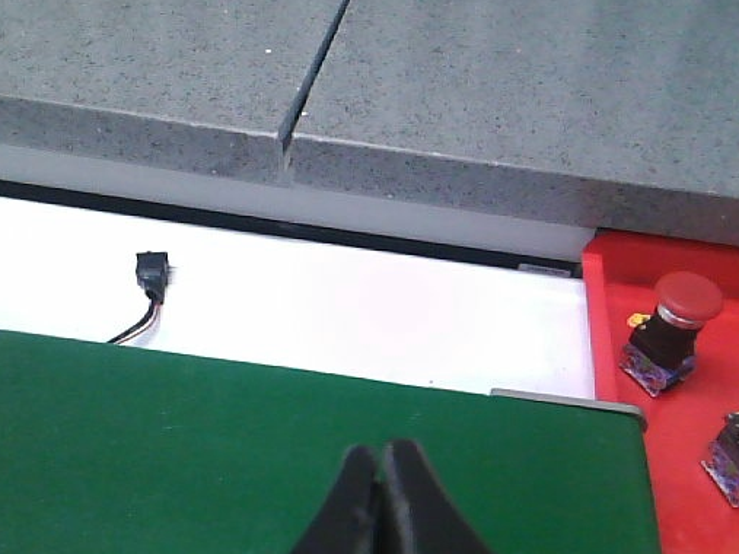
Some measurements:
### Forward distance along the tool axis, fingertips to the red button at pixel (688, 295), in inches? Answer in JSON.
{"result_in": 11.4}

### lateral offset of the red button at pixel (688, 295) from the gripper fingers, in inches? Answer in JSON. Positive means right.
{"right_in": 6.8}

